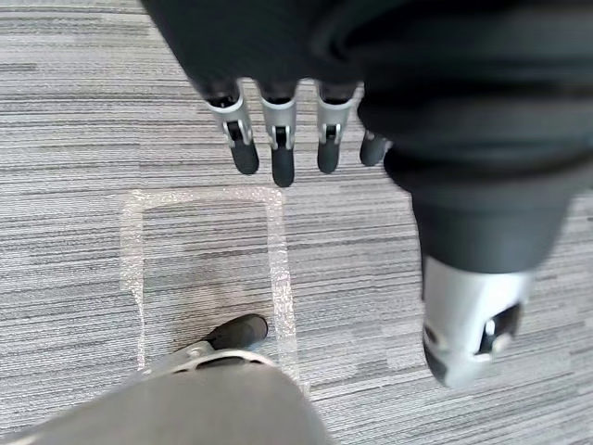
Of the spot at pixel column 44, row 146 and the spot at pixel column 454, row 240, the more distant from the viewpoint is the spot at pixel column 44, row 146.
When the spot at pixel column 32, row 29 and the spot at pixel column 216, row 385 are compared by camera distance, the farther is the spot at pixel column 32, row 29.
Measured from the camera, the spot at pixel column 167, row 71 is 59.8 centimetres away.
